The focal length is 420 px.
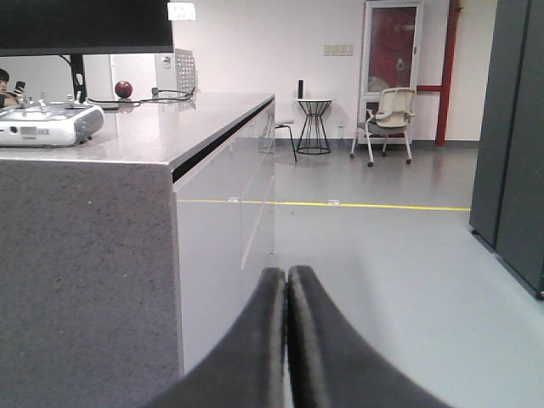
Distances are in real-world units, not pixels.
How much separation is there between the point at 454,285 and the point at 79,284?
6.757ft

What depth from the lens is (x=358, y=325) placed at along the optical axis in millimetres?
1880

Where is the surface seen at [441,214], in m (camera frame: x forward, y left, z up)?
(3.335, -1.407, -0.229)

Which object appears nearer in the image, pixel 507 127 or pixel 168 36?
pixel 168 36

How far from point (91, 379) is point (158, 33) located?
103.3cm

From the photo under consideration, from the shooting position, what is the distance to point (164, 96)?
220.5 centimetres

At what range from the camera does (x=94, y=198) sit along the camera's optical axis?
629 millimetres

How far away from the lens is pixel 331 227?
3071 mm

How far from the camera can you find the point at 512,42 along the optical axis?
238.3 cm

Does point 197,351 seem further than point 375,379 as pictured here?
Yes

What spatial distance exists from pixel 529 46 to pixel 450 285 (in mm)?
1313

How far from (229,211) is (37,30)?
0.832 meters

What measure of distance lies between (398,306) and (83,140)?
5.672 ft

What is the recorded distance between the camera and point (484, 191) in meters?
2.734

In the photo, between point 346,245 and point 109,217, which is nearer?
point 109,217

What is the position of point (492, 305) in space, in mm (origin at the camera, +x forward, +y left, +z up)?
(2039, -1103, -577)

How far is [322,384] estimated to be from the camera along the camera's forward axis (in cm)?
6.5

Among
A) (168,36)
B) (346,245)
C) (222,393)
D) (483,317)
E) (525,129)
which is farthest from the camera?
(346,245)

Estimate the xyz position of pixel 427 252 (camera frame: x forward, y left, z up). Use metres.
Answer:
(2.637, -1.028, -0.415)

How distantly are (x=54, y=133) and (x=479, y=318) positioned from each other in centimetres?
195.3

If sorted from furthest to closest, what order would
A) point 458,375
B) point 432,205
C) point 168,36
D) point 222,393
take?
point 432,205, point 458,375, point 168,36, point 222,393

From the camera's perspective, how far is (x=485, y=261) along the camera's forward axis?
98.60 inches

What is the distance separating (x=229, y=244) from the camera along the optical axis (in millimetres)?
1053
